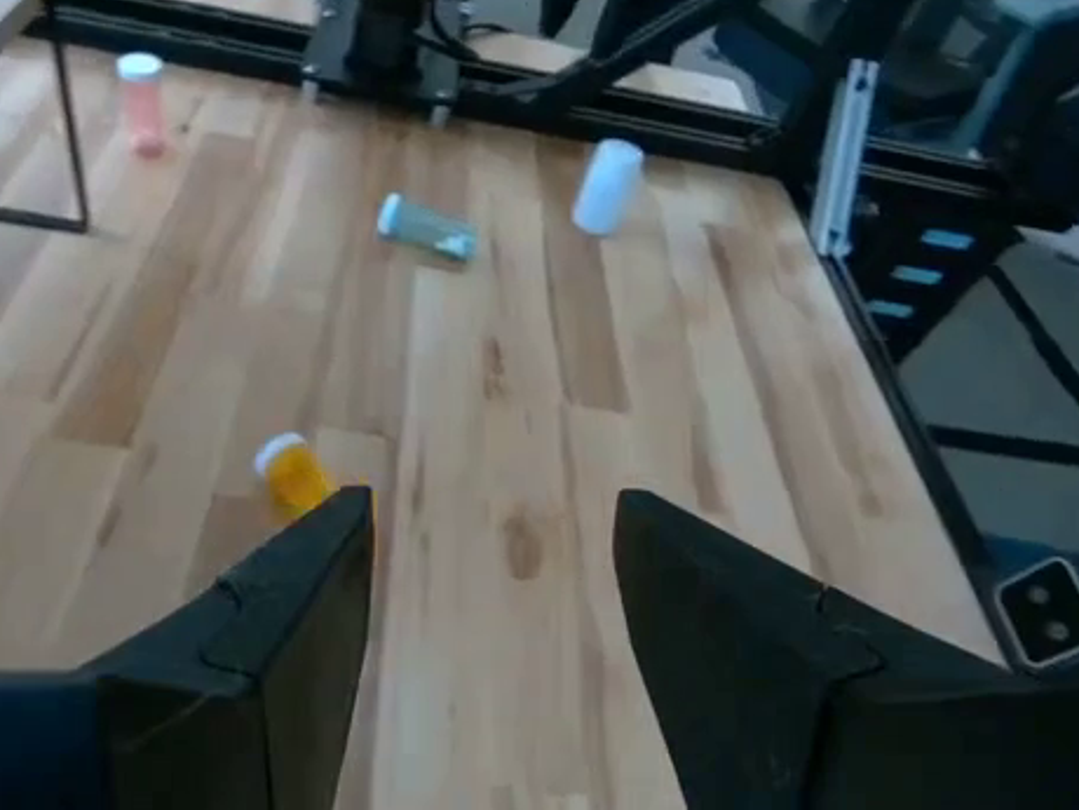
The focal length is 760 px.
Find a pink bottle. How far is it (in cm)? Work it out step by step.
Location: (139, 66)
Edge pixels: (138, 52), (143, 155)
Size in pixels = √((143 - 138)² + (155 - 52)²) = 103 px
Physical size ≈ 6.5 cm
Depth = focal length · physical size / size in pixels = 760 · 6.5 / 103 = 48.0 cm
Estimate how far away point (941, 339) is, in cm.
201.8
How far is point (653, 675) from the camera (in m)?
0.093
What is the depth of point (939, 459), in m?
0.456
